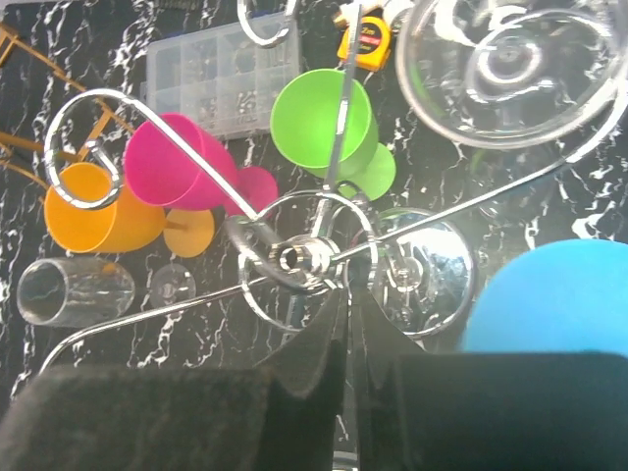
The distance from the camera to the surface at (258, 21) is 528 millimetres.
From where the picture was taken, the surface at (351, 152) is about 333 millimetres away.
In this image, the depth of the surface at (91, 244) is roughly 435 millimetres.
